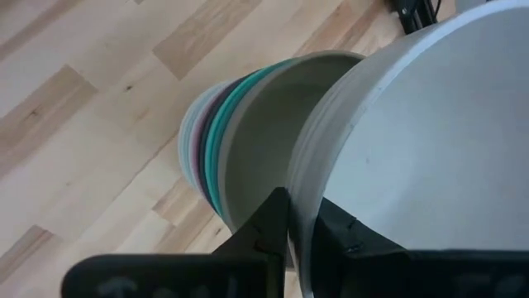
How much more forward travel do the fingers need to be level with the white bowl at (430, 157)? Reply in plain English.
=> About 38 mm.
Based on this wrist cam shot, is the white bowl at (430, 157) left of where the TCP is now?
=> no
